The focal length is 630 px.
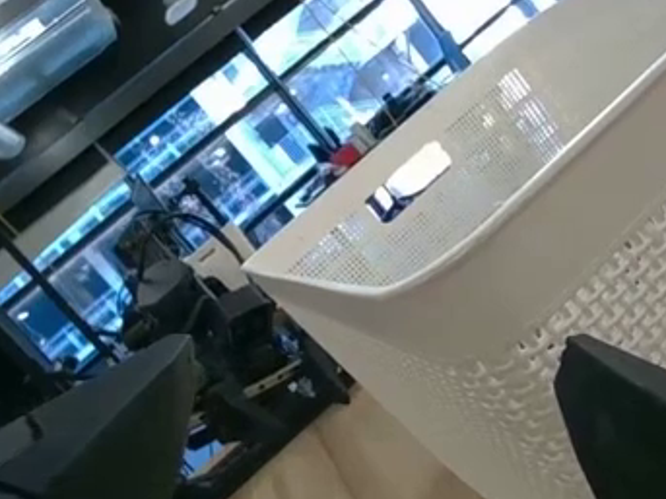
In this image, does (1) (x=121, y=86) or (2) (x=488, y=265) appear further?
(1) (x=121, y=86)

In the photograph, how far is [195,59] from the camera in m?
4.26

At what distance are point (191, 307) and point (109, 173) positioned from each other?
397.3 cm

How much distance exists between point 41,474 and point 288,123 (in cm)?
439.3

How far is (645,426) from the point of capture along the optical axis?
0.269ft

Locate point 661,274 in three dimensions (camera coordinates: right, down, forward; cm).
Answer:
(7.7, 0.6, 14.7)

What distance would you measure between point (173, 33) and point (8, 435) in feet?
14.87

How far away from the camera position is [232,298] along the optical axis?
0.57 m

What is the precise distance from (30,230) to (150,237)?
3.89 m

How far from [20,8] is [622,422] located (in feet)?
13.45

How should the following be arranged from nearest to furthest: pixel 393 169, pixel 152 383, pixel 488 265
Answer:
pixel 152 383
pixel 488 265
pixel 393 169

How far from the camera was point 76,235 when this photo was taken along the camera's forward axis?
4.24 m

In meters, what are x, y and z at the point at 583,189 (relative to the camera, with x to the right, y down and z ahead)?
(0.053, -0.013, 0.135)

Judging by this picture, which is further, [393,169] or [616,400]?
[393,169]

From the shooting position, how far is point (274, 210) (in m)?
4.38

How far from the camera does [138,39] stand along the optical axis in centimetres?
422.1

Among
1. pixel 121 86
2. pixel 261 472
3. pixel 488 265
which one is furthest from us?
pixel 121 86

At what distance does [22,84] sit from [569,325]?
4.43m

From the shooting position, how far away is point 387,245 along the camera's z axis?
19.45 inches

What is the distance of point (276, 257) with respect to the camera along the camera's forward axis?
478 millimetres

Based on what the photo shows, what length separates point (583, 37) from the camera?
44.7 centimetres

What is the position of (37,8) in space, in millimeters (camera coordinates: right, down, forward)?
(-1728, -1410, 3700)

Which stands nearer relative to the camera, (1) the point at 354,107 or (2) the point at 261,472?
(2) the point at 261,472
